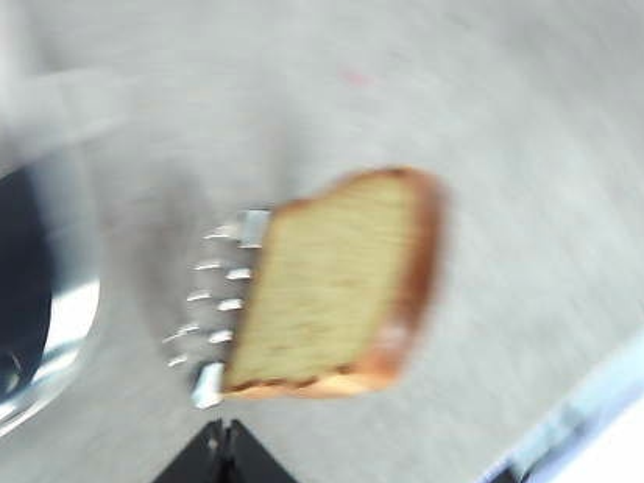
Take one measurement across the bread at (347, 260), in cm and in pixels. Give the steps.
Physical span ≈ 10.8 cm
Opposite edges: (307, 395), (375, 170)
Span in pixels = √((375 − 307)² + (395 − 170)²) = 235 px
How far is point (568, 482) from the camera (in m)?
0.45
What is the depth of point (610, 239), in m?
0.48
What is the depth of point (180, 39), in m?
0.42
